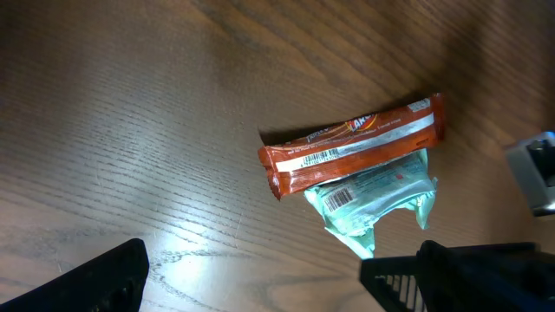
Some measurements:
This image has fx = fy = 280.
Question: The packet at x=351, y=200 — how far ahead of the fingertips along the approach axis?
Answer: 5.2 inches

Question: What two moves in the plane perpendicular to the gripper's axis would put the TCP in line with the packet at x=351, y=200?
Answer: 2.5 inches to the right and 2.8 inches down

